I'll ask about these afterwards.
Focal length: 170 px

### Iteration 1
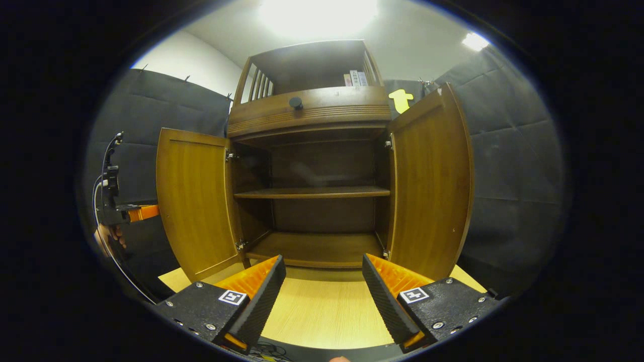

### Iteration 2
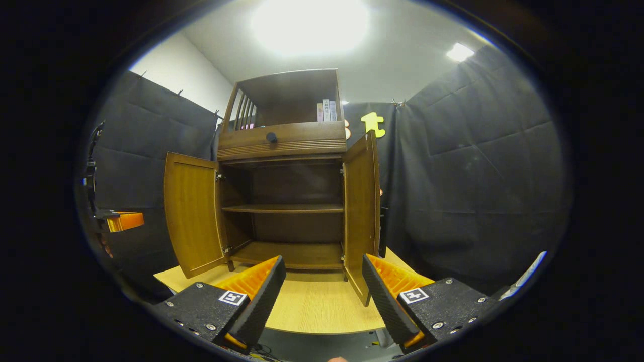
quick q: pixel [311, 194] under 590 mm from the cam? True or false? False
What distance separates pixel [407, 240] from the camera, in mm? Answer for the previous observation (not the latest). About 338 mm
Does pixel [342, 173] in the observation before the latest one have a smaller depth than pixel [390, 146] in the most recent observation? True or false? True
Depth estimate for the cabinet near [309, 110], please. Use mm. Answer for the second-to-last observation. About 451 mm
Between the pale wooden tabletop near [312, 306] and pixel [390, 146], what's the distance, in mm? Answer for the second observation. About 1342 mm
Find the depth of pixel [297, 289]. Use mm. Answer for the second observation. About 532 mm
